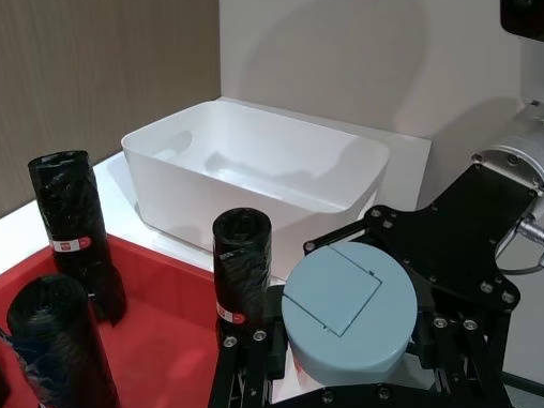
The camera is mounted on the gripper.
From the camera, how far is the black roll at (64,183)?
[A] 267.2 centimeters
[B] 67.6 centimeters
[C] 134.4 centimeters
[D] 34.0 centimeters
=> D
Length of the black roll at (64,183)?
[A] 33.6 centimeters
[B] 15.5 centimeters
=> B
